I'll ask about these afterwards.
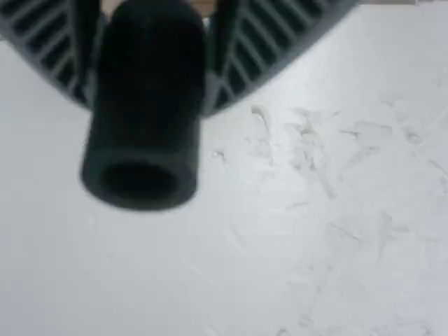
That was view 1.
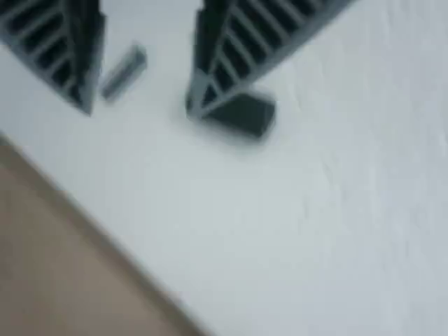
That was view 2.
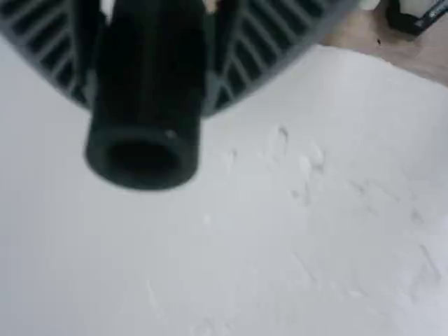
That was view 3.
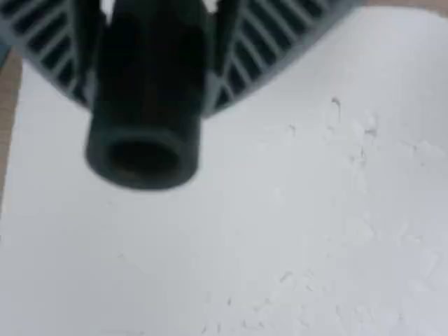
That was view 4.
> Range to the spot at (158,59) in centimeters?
7.7 centimeters
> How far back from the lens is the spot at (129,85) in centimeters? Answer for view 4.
7.4 centimeters
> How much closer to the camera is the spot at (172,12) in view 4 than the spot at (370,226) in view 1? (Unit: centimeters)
14.8 centimeters
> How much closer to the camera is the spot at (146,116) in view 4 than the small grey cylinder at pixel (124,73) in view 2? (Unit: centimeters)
19.3 centimeters
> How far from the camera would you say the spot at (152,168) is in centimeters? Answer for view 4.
8.6 centimeters
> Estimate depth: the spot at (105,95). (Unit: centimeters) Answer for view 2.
26.3 centimeters
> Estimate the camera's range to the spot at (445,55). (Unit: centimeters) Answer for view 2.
30.4 centimeters
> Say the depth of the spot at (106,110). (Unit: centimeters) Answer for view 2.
26.2 centimeters
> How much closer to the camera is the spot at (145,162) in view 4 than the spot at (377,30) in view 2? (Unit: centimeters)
20.6 centimeters
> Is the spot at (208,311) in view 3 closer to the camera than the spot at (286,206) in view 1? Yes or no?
no
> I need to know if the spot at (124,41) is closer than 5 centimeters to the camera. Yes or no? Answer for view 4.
no
